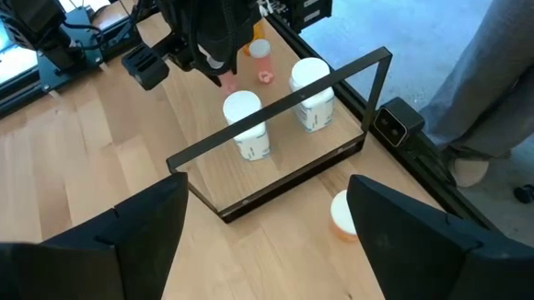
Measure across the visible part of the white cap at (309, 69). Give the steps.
Actual size ≈ 3.8 cm
Opposite edges: (291, 78), (324, 62)
Size in the image = √((324 − 291)² + (78 − 62)²) = 37 px
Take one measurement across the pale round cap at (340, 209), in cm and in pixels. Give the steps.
Actual size ≈ 3.7 cm
Opposite edges: (337, 194), (345, 232)
Size in the image = √((345 − 337)² + (232 − 194)²) = 39 px
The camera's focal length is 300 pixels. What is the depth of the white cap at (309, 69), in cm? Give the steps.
Distance = focal length × actual size ÷ size in the image = 300 × 3.8 ÷ 37 = 30.8 cm
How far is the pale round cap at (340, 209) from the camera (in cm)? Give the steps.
Distance = focal length × actual size ÷ size in the image = 300 × 3.7 ÷ 39 = 28.5 cm
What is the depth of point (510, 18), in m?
0.621
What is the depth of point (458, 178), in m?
1.071
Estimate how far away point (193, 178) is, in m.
0.426
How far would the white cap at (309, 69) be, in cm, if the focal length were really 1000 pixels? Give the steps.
Distance = focal length × actual size ÷ size in the image = 1000 × 3.8 ÷ 37 = 102.7 cm
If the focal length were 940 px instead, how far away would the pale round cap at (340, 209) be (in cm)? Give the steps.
Distance = focal length × actual size ÷ size in the image = 940 × 3.7 ÷ 39 = 89.2 cm
